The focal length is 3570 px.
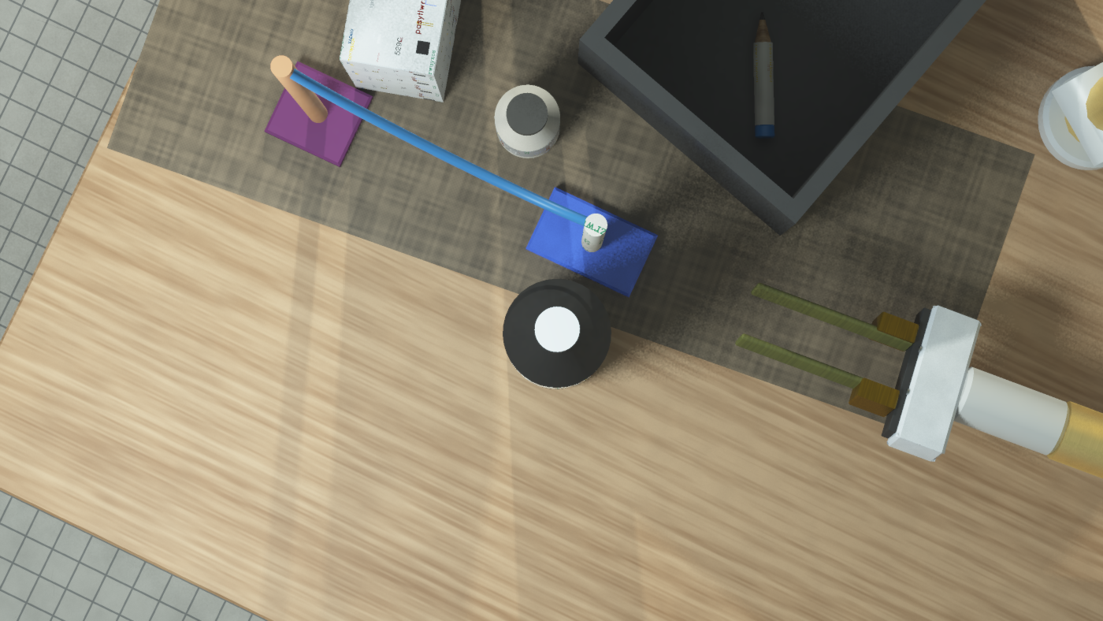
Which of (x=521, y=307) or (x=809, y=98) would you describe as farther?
(x=809, y=98)

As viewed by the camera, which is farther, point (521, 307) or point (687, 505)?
point (687, 505)

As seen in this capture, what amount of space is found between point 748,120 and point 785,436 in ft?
0.785

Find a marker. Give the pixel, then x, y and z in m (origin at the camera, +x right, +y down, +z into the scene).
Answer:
(763, 82), at (0.159, -0.170, 2.670)

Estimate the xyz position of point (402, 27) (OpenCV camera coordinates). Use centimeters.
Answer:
(-10.3, -19.6, 247.4)

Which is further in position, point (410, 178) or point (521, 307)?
point (410, 178)

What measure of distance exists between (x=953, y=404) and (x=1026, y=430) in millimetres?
56

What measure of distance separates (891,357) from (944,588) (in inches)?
6.98

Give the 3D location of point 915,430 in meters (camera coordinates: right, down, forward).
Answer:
(0.261, 0.086, 2.564)

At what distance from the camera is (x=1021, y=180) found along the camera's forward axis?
8.811 feet

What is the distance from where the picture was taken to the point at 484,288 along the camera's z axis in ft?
8.804

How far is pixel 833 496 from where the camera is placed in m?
2.679

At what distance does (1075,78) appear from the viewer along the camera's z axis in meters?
2.567

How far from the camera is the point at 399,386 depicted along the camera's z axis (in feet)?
8.798

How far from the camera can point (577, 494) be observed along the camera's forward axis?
105.48 inches

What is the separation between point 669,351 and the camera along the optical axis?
2682 millimetres

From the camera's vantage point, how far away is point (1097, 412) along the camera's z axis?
102.38 inches

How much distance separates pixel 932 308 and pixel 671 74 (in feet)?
0.890
